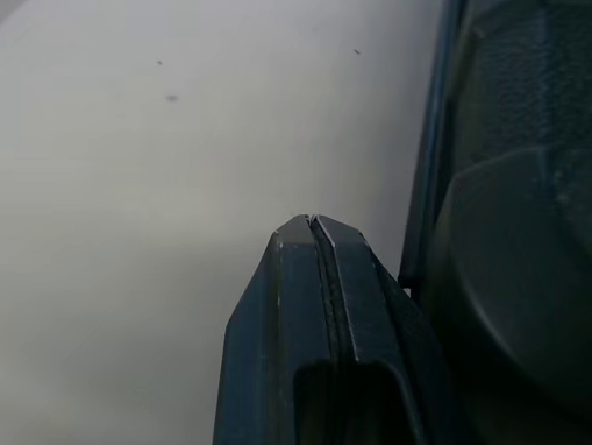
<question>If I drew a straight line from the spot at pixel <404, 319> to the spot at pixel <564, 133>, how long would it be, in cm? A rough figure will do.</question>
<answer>Approximately 3 cm</answer>
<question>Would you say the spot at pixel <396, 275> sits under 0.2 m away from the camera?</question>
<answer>Yes</answer>
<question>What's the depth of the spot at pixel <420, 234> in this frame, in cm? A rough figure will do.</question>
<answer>Approximately 9 cm</answer>
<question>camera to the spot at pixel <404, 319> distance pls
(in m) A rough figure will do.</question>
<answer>Approximately 0.07 m</answer>
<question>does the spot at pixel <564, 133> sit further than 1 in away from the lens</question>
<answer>Yes</answer>
